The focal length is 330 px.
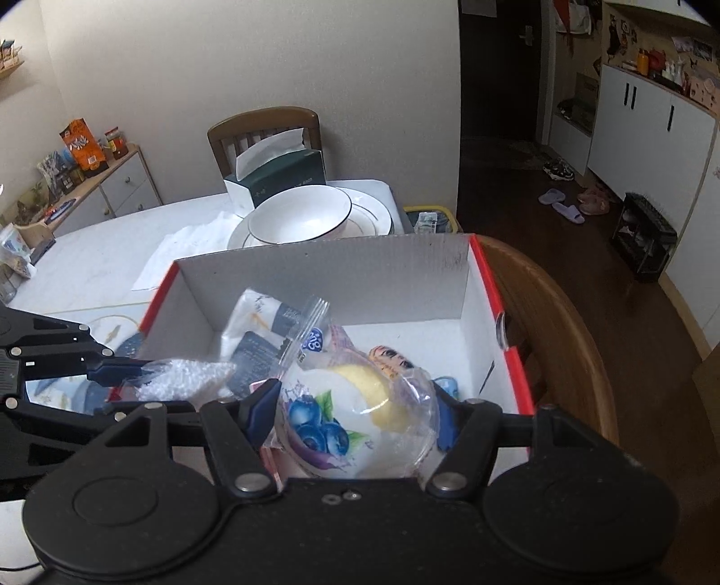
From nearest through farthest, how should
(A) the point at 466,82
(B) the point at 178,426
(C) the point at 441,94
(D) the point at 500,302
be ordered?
(B) the point at 178,426, (D) the point at 500,302, (C) the point at 441,94, (A) the point at 466,82

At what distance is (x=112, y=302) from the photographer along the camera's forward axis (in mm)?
434

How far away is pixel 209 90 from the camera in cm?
94.9

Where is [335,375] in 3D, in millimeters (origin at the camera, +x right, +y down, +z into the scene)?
(-6, 25, 123)

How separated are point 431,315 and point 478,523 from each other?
0.294 meters

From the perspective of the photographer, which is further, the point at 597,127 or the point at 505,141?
the point at 505,141

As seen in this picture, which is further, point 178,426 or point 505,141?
point 505,141

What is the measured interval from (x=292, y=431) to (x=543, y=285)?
30.3cm

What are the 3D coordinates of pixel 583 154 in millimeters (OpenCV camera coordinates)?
(1660, -1100, 1793)

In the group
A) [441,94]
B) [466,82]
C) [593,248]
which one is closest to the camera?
[441,94]

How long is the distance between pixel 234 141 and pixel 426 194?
78.8cm

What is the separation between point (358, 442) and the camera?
0.109 m

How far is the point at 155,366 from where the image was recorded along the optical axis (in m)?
0.176

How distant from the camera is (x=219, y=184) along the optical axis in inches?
49.23

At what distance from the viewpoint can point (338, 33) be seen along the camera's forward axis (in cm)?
82.2

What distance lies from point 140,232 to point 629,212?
2.200 meters

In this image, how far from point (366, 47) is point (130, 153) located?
1.003 m

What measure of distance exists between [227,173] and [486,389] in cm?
126.7

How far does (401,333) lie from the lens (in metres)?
0.332

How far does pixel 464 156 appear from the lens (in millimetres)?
2256

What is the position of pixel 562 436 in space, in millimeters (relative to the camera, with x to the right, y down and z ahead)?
(55, 34, 71)

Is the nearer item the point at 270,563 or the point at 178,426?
the point at 270,563

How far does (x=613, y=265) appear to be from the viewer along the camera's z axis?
1.377m
